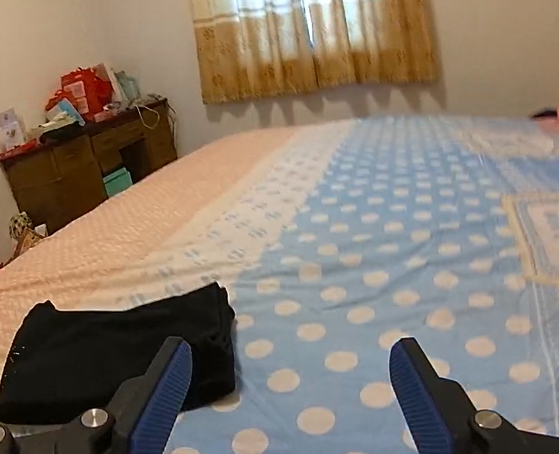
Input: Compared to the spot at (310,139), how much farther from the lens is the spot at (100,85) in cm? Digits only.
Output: 106.3
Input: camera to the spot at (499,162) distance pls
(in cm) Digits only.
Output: 77.2
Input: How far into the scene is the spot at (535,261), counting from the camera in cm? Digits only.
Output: 41.1
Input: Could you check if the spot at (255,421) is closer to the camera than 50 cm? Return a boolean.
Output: True
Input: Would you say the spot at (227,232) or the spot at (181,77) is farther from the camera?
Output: spot at (181,77)
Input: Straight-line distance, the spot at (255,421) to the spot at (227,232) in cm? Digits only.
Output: 40.5
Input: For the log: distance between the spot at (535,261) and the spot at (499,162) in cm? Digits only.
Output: 45.2
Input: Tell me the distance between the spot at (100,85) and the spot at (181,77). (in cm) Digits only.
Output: 60.3
